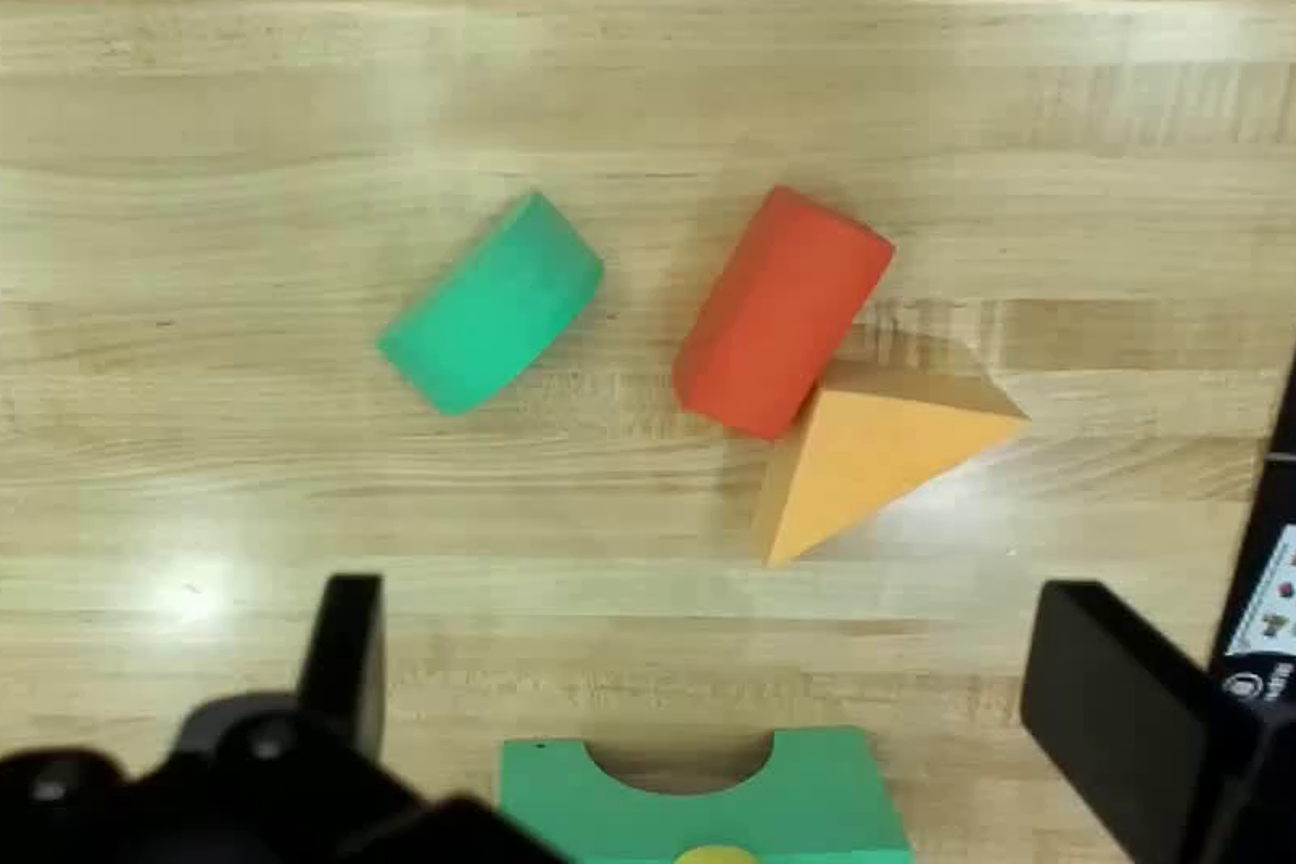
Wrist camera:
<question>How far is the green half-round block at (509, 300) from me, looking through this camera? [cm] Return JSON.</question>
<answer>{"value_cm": 38.1}</answer>
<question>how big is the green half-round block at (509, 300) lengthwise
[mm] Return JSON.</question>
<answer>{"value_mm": 77}</answer>
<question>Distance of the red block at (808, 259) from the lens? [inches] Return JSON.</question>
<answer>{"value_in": 14.7}</answer>
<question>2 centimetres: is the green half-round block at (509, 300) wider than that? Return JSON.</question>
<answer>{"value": true}</answer>
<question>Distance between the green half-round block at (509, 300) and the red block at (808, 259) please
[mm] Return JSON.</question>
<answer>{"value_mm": 96}</answer>
